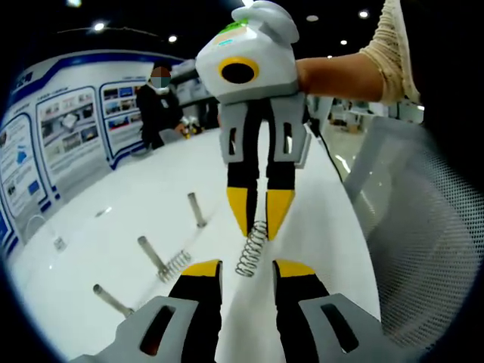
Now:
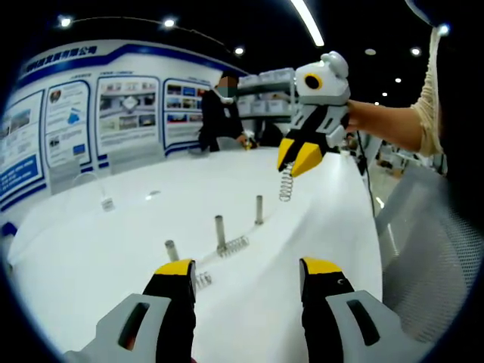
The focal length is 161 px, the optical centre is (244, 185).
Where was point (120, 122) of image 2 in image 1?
[64, 144]
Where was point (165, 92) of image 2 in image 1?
[102, 99]
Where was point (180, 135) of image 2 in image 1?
[125, 139]
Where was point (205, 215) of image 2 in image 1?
[146, 228]
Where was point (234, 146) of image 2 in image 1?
[178, 136]
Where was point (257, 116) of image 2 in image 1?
[198, 100]
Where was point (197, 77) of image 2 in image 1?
[132, 75]
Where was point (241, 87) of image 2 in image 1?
[178, 75]
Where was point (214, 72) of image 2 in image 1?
[148, 65]
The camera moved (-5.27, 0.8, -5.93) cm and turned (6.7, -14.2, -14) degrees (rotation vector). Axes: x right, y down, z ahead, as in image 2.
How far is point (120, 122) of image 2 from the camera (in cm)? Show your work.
Match in image 1: (64, 144)
Lens distortion: too large to triangulate
Depth ≈ 148.0 cm
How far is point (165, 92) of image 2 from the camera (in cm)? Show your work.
Match in image 1: (102, 99)
Lens distortion: too large to triangulate
Depth ≈ 187.5 cm
